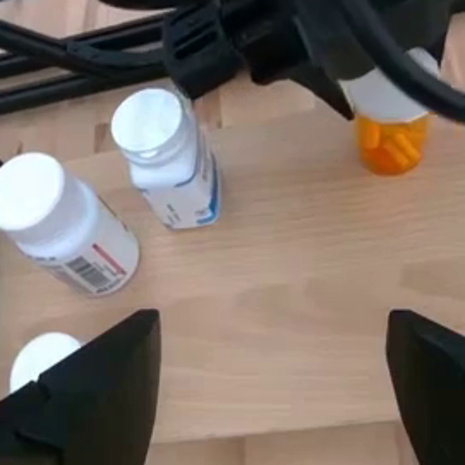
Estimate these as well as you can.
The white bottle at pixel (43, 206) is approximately 4.5 centimeters in width.
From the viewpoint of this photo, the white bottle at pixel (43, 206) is 26.4 centimeters away.
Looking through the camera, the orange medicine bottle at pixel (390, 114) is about 27.6 centimeters away.
